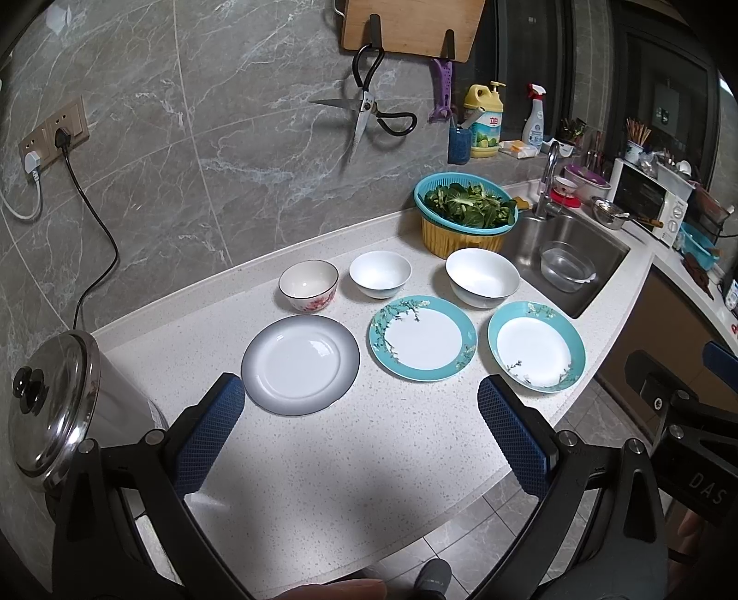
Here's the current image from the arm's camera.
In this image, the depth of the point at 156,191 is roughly 17 in.
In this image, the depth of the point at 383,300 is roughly 25 in.
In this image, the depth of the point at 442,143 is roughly 28 in.
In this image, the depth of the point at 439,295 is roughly 25 in.
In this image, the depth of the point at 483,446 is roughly 15 in.
